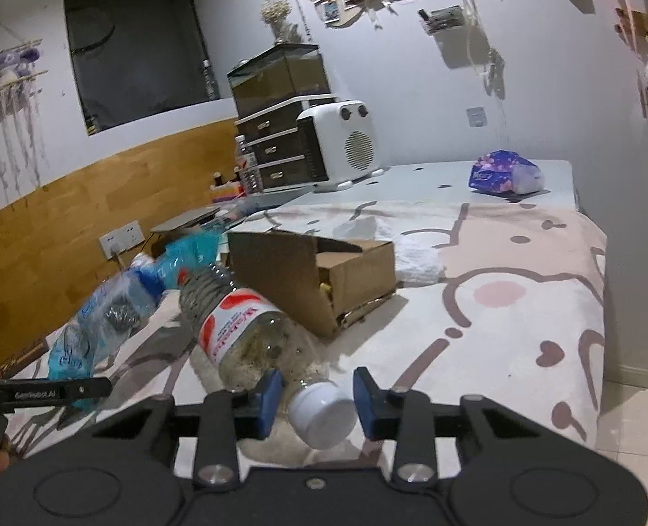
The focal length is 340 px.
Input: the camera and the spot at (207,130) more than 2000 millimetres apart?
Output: nope
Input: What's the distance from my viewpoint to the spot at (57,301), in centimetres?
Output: The camera is 93.3 centimetres from the spot at (57,301).
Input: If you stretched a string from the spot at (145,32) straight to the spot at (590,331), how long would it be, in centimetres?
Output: Roughly 175.8 centimetres in a straight line.
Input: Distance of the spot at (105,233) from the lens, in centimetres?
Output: 106.8 centimetres from the camera.
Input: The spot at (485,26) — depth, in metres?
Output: 0.713 metres, roughly.
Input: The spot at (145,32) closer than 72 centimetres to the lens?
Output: nope
